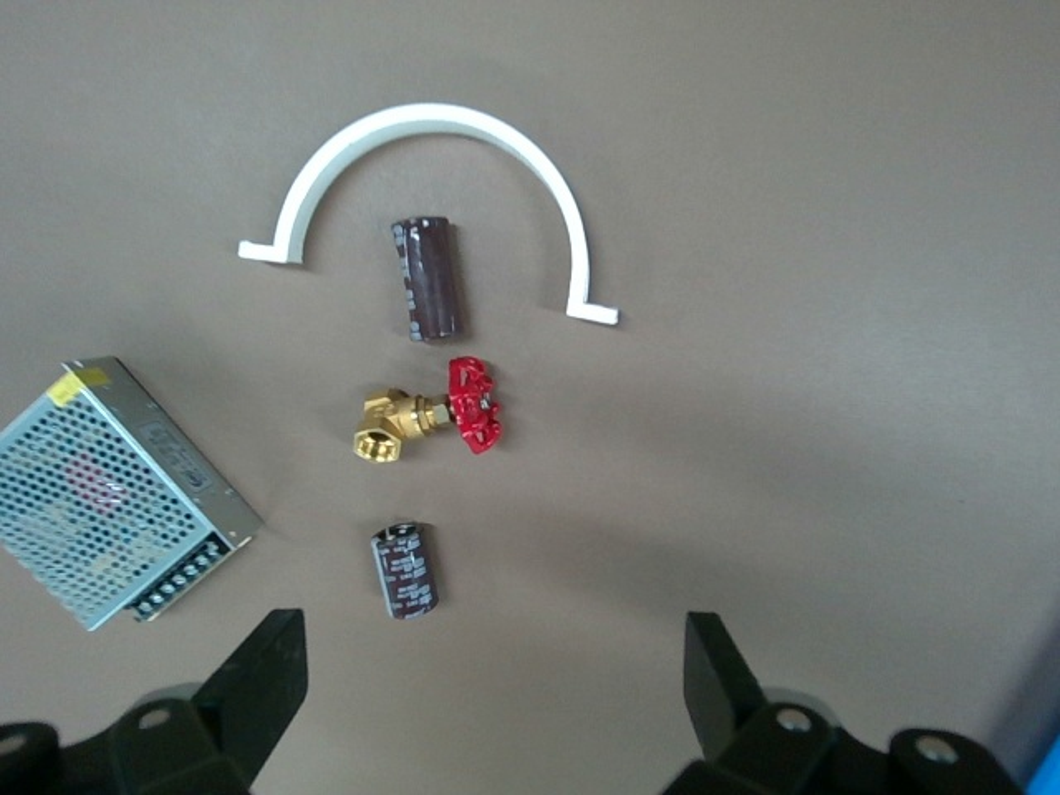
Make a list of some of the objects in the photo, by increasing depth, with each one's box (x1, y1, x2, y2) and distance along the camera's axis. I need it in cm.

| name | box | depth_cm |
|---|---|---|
| white plastic arch bracket | [238, 103, 619, 325] | 32.1 |
| cylindrical capacitor | [391, 217, 464, 341] | 32.5 |
| brass valve | [353, 356, 502, 462] | 33.6 |
| metal power supply | [0, 358, 262, 631] | 34.2 |
| cylindrical capacitor | [371, 523, 437, 619] | 35.5 |

